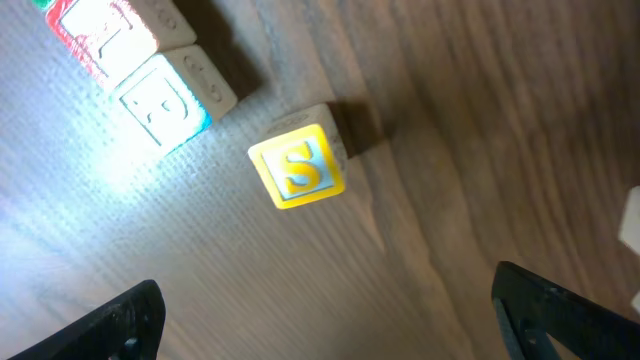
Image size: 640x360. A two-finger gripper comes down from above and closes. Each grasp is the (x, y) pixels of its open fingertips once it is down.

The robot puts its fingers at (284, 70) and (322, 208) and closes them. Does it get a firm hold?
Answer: Yes

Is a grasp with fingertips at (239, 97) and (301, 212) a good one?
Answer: No

